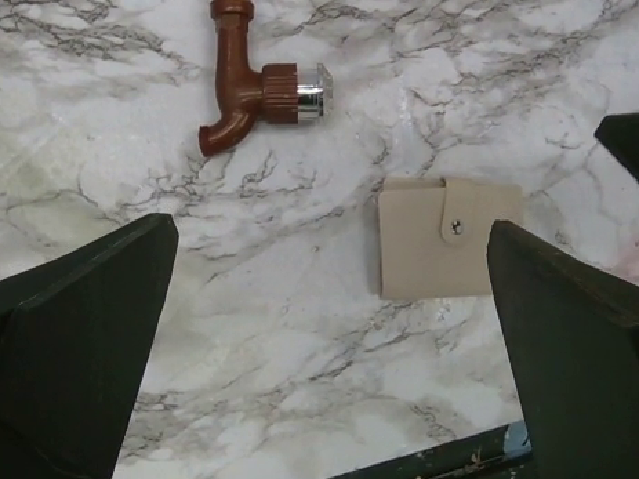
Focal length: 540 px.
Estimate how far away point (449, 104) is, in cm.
38.6
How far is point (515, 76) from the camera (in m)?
0.401
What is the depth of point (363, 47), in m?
0.373
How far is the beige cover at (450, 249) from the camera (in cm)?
36.2
